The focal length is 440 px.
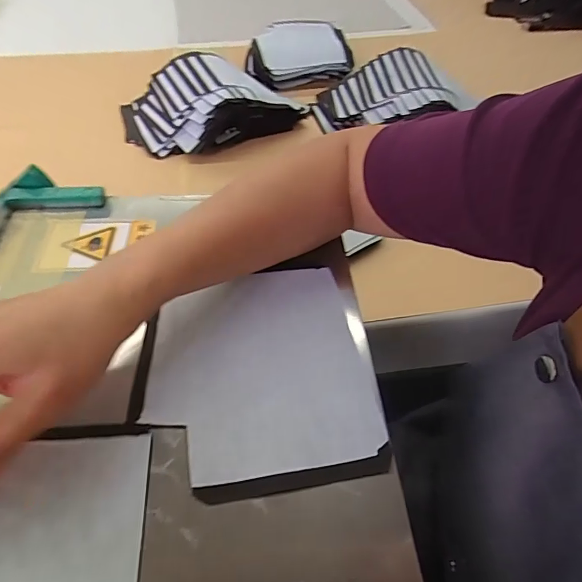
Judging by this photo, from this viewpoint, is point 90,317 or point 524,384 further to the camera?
point 524,384

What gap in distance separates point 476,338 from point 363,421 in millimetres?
277

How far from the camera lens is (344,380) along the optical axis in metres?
0.294

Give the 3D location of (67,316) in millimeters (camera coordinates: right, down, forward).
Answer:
(-111, 13, 219)

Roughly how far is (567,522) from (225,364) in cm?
20.3

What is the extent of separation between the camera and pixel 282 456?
0.254 m

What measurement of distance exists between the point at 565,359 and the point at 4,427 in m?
0.269

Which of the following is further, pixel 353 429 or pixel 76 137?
pixel 76 137

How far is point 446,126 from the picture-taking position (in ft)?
0.946

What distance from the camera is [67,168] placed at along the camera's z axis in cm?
77.6

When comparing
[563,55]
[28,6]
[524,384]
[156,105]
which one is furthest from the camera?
[28,6]

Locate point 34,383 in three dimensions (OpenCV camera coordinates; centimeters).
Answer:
(-12.1, 4.4, 20.8)

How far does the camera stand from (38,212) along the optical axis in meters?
0.386

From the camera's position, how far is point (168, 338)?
296 mm

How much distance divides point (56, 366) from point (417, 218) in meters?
0.240

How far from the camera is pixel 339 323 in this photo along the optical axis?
32.6 cm

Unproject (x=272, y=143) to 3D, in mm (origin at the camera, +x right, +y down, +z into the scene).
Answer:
(-30, -242, 728)

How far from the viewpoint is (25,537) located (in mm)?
212

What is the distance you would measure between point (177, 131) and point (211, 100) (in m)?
0.069

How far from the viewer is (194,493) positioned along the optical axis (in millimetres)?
238

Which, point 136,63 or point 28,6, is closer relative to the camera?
point 136,63

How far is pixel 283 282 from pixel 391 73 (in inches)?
23.40

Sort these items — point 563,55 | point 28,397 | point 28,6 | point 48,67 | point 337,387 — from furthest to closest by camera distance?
point 28,6
point 563,55
point 48,67
point 337,387
point 28,397
